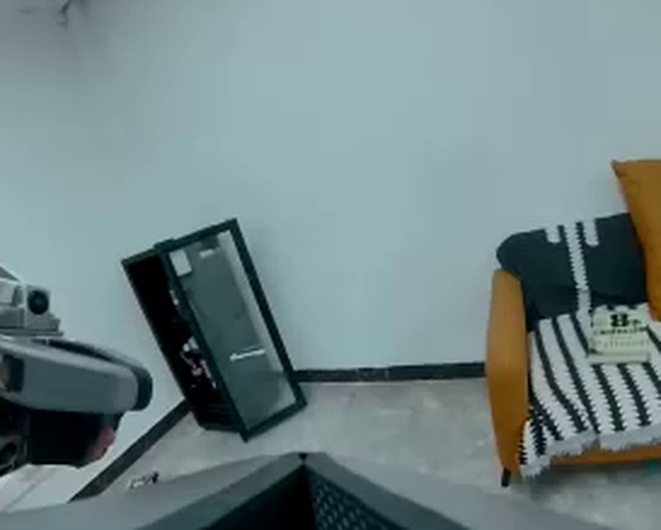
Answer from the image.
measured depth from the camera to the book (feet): 3.0
